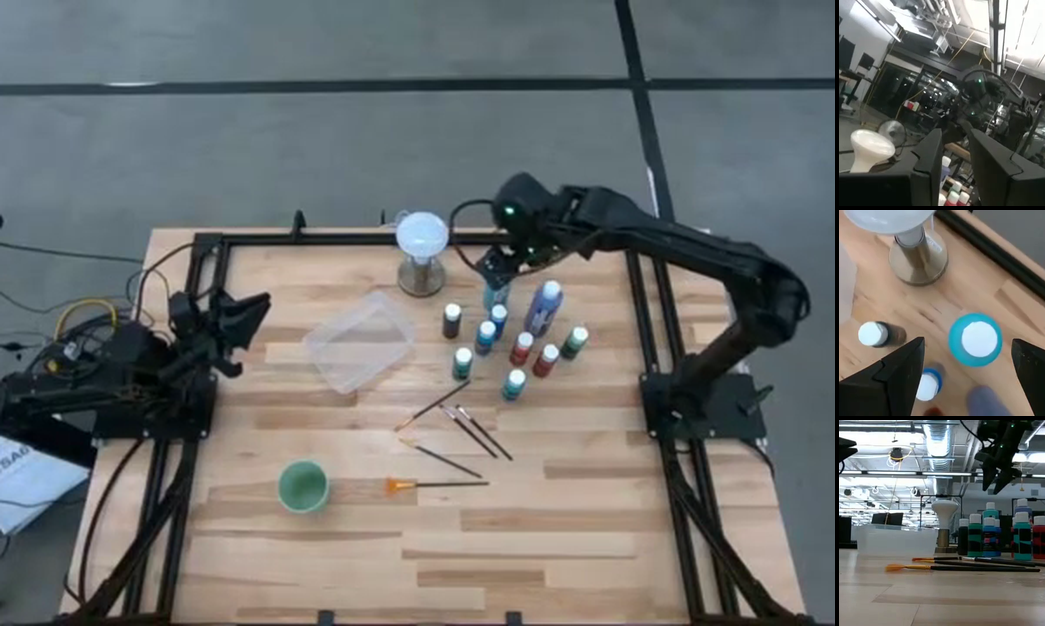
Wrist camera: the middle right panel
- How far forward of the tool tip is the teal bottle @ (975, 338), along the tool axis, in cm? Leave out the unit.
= 3.2
